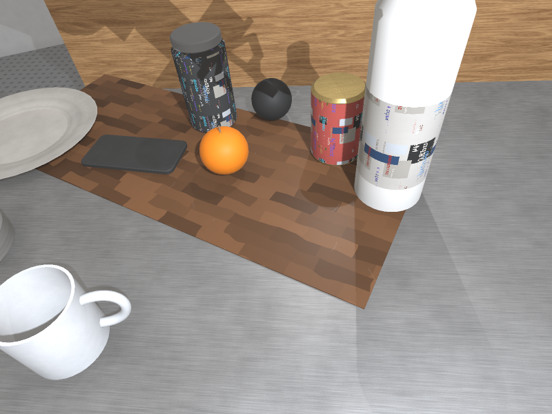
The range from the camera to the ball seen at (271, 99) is 593 millimetres.
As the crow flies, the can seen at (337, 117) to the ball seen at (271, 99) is 144 millimetres.
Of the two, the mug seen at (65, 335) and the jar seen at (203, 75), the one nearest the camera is the mug.
